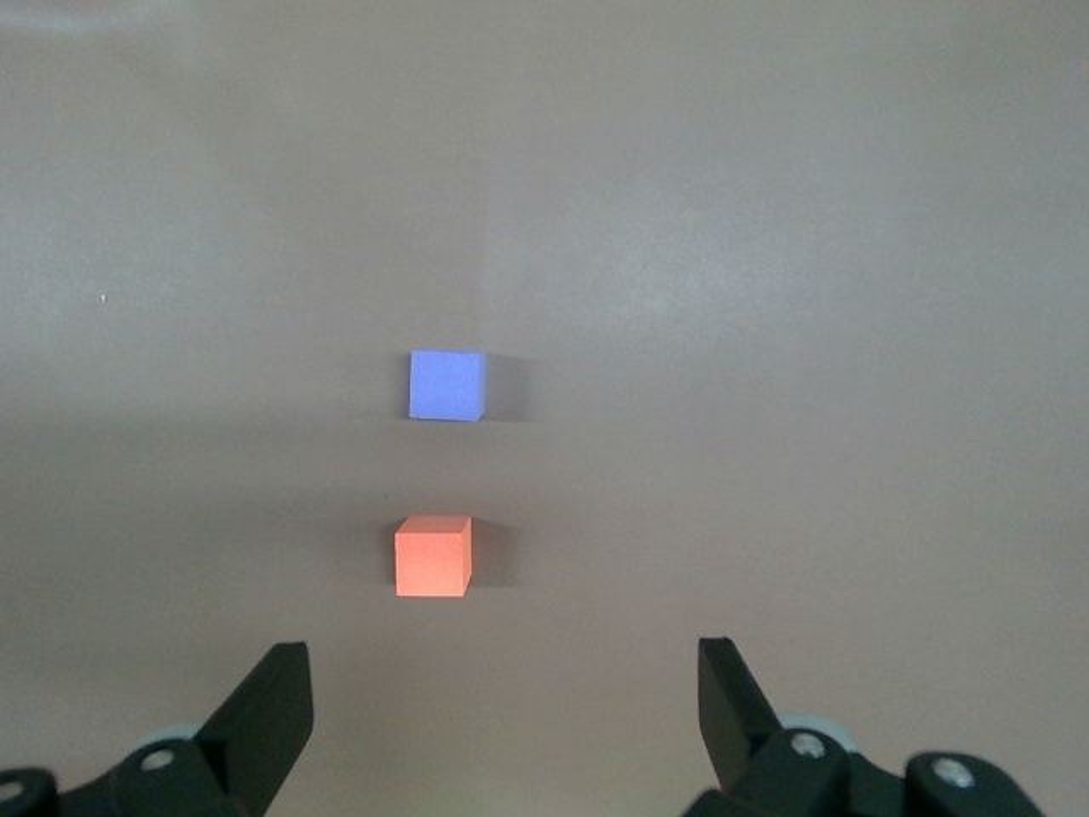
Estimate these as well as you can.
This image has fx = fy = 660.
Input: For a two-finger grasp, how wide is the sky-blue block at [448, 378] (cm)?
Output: The span of the sky-blue block at [448, 378] from edge to edge is 6.5 centimetres.
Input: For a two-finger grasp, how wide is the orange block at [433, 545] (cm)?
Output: The span of the orange block at [433, 545] from edge to edge is 6.9 centimetres.
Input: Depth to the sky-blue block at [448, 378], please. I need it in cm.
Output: Looking through the camera, the sky-blue block at [448, 378] is about 58.0 centimetres away.
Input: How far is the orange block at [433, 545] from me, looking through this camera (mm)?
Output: The orange block at [433, 545] sits 600 millimetres from the camera.
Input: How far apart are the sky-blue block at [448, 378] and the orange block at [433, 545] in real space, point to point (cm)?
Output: The straight-line distance between the sky-blue block at [448, 378] and the orange block at [433, 545] is 15.3 centimetres.
